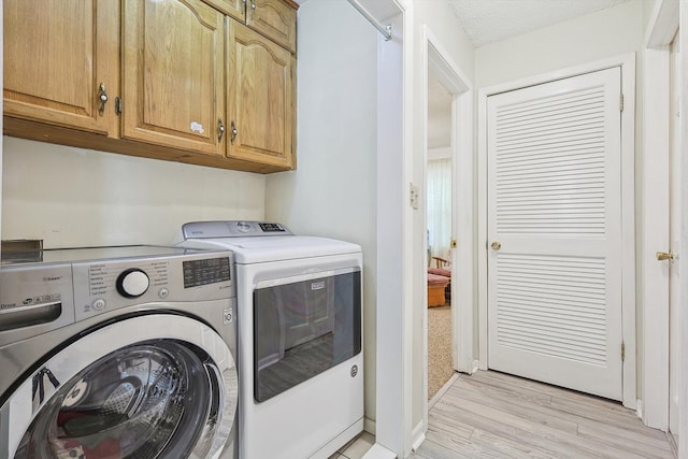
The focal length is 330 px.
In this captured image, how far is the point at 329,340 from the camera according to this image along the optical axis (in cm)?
147

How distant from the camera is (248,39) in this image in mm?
1688

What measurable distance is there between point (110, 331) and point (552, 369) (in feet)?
8.08

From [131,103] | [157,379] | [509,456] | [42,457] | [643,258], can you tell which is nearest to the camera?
[42,457]

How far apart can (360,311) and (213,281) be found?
29.8 inches

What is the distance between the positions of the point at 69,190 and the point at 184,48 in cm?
77

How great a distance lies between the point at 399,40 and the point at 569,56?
1389mm

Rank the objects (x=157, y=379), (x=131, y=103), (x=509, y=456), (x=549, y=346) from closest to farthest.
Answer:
(x=157, y=379) < (x=131, y=103) < (x=509, y=456) < (x=549, y=346)

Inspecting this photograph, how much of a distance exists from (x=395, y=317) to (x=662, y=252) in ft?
4.76

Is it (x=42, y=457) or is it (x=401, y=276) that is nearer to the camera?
(x=42, y=457)

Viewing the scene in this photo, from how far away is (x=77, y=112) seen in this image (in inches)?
45.1

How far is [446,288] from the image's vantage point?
462cm

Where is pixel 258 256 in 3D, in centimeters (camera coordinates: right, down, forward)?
(-31, 10, 119)

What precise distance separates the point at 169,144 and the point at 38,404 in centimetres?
101

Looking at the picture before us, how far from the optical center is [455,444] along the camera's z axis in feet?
5.21

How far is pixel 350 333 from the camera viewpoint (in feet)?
5.14

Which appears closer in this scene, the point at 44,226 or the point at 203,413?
the point at 203,413

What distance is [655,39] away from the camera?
170 centimetres

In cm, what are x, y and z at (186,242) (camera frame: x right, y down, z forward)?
(-72, 6, 149)

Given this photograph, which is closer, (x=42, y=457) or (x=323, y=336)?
(x=42, y=457)

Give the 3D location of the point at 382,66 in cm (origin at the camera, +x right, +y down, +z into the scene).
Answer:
(18, -76, 153)

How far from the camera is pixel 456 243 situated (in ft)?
7.88

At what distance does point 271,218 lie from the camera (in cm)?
212
